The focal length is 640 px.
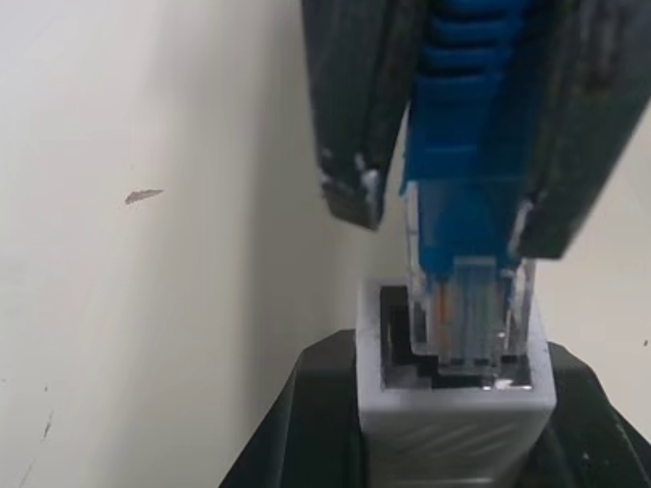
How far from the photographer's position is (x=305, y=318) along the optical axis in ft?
0.36

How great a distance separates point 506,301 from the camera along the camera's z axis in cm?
6.1

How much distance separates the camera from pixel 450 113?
55 millimetres

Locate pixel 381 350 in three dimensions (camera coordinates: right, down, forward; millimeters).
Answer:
(6, 12, 69)

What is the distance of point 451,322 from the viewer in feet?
0.20

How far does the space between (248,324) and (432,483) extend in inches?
1.82

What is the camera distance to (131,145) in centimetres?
13.5

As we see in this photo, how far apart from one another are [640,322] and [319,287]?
0.184ft

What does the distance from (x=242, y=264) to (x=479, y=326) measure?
6.4 cm

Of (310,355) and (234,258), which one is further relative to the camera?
(234,258)

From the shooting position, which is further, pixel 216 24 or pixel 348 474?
pixel 216 24

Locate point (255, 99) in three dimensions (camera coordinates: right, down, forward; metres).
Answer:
(-0.015, -0.032, 0.144)

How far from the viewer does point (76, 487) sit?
0.09 meters

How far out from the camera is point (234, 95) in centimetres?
14.4

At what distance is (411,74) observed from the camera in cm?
5.2

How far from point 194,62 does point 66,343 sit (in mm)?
73

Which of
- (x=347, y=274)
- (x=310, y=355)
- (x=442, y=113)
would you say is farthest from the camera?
(x=347, y=274)

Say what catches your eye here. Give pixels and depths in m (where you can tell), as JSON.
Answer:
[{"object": "clear plug", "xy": [463, 298]}, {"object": "white coupler", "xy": [451, 425], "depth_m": 0.066}]
